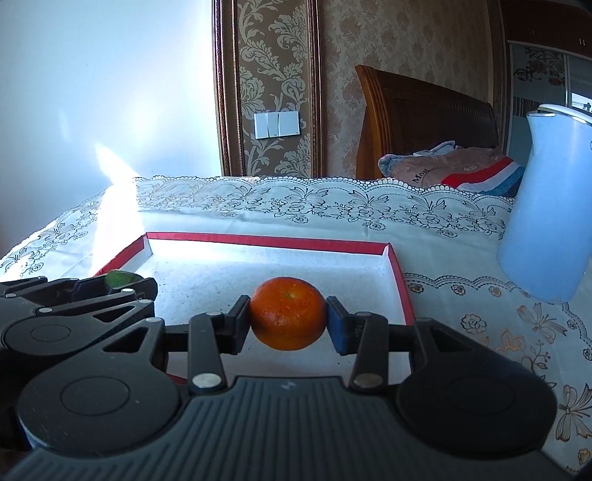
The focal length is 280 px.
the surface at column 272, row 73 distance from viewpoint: 82.5cm
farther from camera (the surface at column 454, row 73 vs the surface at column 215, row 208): the surface at column 454, row 73
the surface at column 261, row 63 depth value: 79.0cm
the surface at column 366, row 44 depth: 100.9cm
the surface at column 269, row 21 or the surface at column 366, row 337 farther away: the surface at column 269, row 21
